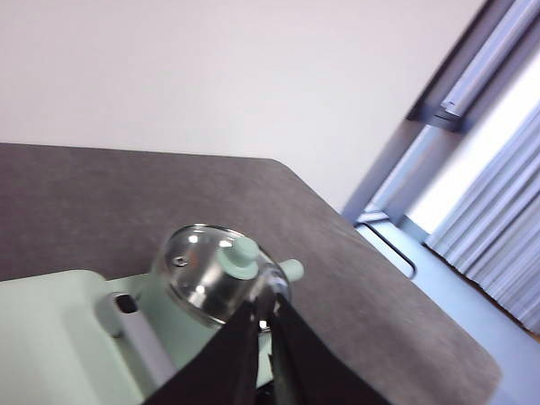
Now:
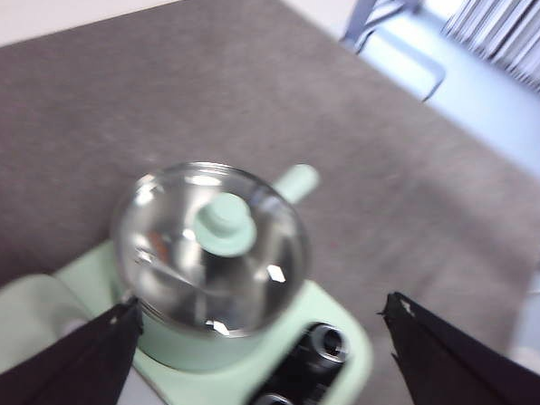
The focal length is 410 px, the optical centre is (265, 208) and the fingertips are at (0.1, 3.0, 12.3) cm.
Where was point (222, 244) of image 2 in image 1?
[236, 269]
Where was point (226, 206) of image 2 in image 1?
[245, 245]
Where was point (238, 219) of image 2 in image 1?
[252, 256]
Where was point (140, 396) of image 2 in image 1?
[153, 345]
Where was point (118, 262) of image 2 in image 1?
[160, 262]
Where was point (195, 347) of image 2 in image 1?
[197, 332]
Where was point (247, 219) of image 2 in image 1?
[256, 260]
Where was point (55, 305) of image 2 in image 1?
[96, 291]
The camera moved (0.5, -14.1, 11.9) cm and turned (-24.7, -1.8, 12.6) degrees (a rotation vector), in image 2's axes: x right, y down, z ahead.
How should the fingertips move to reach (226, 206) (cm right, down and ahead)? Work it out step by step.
Same point in image 1: (245, 245)
Lens distortion: small
With the camera's turn undone = (245, 245) rotated by (24.7, 1.8, -12.6) degrees = (246, 66)
Parallax in y = 66 - 206 = -140 px
Pixels from centre = 66 - 208 = -142 px
Depth = (focal length × move down - pixels from centre × move ahead) / parallax = (410 × (-14.1) - (-142) × 11.9) / (-140) = (-5781 - (-1689.8)) / (-140) = -4091.2 / (-140) = 29.2 cm
Right of the camera = (x - centre x) × depth / focal length = (226 - 265) × 29.2 / 410 = -2.8 cm
Down from the camera = (y - centre y) × depth / focal length = (206 - 208) × 29.2 / 410 = -0.1 cm
Offset = (right, down, depth) - fingertips = (-2.8, -0.1, 29.2) - (0.1, 3.0, 12.3) = (-2.9, -3.1, 16.9) cm
Is that point where the fingertips would close? no
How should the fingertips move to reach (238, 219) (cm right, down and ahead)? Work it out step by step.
Same point in image 1: (252, 256)
Lens distortion: small
With the camera's turn undone = (252, 256) rotated by (24.7, 1.8, -12.6) degrees = (256, 76)
Parallax in y = 76 - 219 = -143 px
Pixels from centre = 76 - 208 = -132 px
Depth = (focal length × move down - pixels from centre × move ahead) / parallax = (410 × (-14.1) - (-132) × 11.9) / (-143) = (-5781 - (-1570.8)) / (-143) = -4210.2 / (-143) = 29.4 cm
Right of the camera = (x - centre x) × depth / focal length = (238 - 265) × 29.4 / 410 = -1.9 cm
Down from the camera = (y - centre y) × depth / focal length = (219 - 208) × 29.4 / 410 = 0.8 cm
Offset = (right, down, depth) - fingertips = (-1.9, 0.8, 29.4) - (0.1, 3.0, 12.3) = (-2.0, -2.2, 17.1) cm
Is that point where the fingertips would close? no
